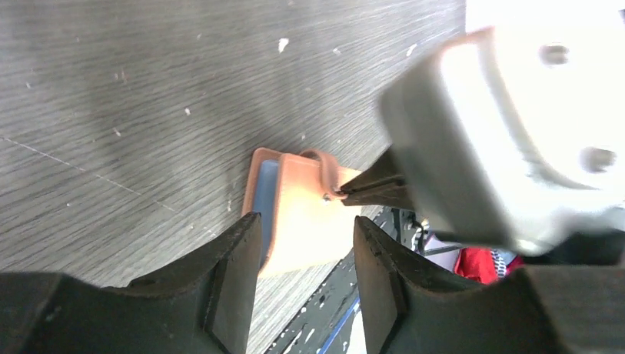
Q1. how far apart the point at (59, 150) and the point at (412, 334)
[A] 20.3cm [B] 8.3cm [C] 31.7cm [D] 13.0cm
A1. D

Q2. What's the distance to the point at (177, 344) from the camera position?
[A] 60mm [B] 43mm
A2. A

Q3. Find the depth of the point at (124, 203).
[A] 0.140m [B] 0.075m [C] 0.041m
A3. A

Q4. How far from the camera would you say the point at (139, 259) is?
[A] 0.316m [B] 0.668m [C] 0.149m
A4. C

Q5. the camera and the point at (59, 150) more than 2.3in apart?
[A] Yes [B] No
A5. A

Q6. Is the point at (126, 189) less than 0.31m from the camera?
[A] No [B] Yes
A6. B

